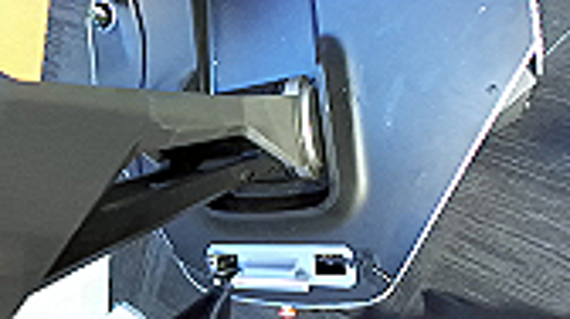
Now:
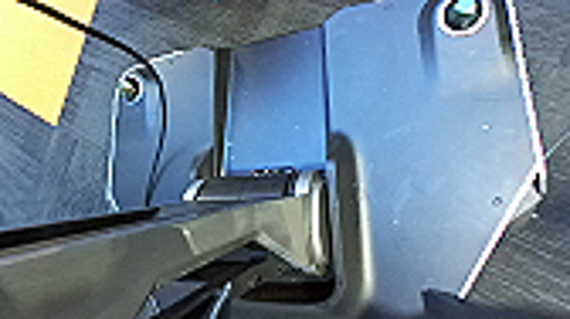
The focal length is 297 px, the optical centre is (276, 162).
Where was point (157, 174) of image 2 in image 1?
hidden
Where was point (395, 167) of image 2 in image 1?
[387, 66]
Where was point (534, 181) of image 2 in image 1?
[530, 61]
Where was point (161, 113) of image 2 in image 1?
[139, 38]
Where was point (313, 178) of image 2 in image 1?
[303, 82]
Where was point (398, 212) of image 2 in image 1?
[391, 112]
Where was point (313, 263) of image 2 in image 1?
[306, 164]
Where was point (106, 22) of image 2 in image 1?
out of view
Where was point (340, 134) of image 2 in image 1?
[329, 36]
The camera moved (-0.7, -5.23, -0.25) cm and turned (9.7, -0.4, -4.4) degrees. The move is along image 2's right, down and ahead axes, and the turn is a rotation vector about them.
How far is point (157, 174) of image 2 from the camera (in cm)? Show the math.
Same point in image 1: hidden, so can't triangulate
Depth ≈ 52.1 cm
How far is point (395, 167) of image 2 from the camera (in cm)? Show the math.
Same point in image 1: (387, 66)
Lens distortion: small
With the camera's turn undone = (387, 66) rotated by (-9.7, 0.4, 4.4) degrees = (390, 127)
Parallax in y = 127 - 167 = -40 px
Pixels from centre = 127 - 162 = -35 px
Depth = (focal length · move down - pixels from centre · move ahead) / parallax = (297 · (-5.23) - (-35) · (-0.25)) / (-40) = (-1553.31 - 8.75) / (-40) = -1562.06 / (-40) = 39.1 cm
